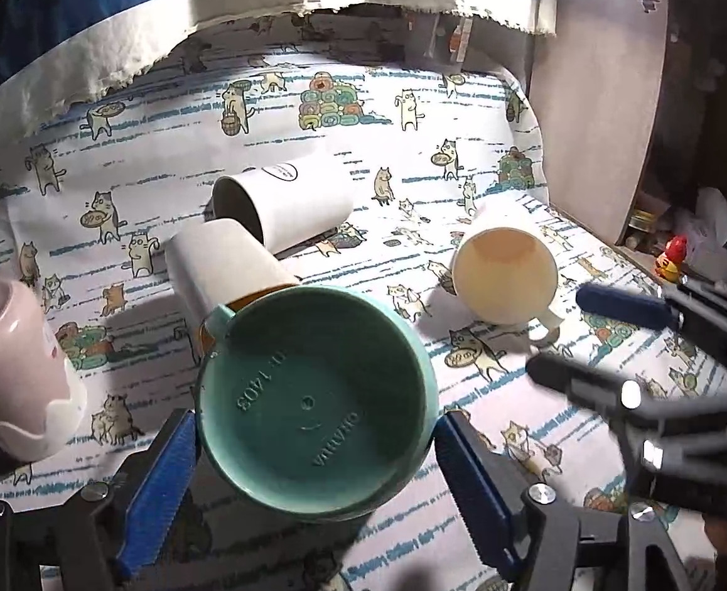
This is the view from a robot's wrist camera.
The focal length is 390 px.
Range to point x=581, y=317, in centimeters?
30.8 centimeters or so.
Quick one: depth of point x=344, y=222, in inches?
That's 14.8 inches.
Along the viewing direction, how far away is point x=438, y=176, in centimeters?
Looks like 45.5 centimeters.
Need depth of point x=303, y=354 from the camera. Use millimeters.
Maybe 118 millimeters.
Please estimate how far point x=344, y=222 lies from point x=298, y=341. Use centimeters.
Around 27.3 centimeters.
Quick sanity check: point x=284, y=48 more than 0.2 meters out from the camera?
yep
